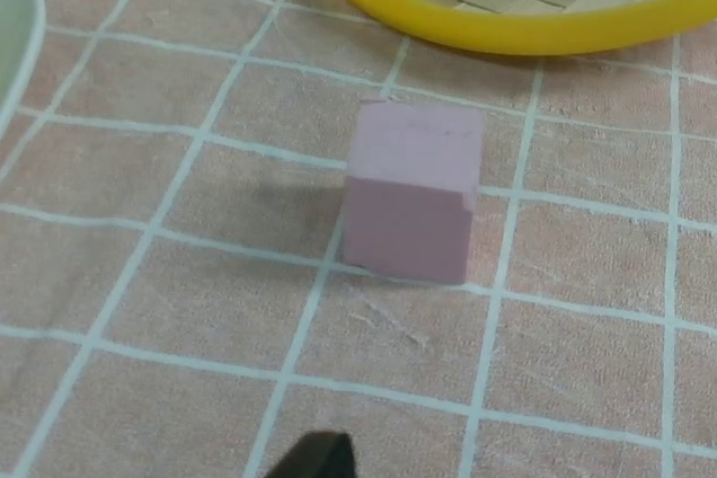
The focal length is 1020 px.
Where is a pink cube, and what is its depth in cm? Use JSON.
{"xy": [412, 183], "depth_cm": 26.0}
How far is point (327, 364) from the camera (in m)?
0.259
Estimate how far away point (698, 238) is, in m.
0.306
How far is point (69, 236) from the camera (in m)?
0.281
